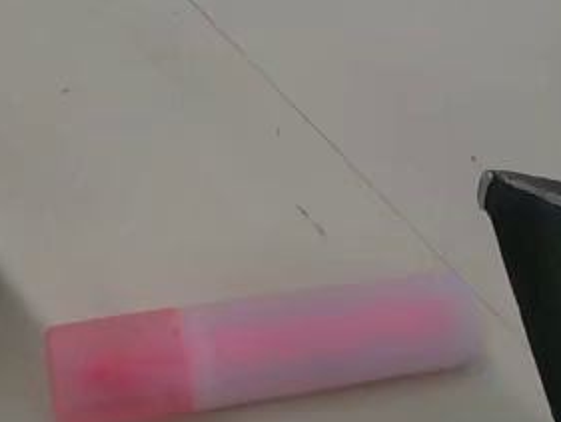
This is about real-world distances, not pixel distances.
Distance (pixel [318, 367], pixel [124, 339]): 5 cm
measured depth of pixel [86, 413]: 20 cm
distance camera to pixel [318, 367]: 22 cm
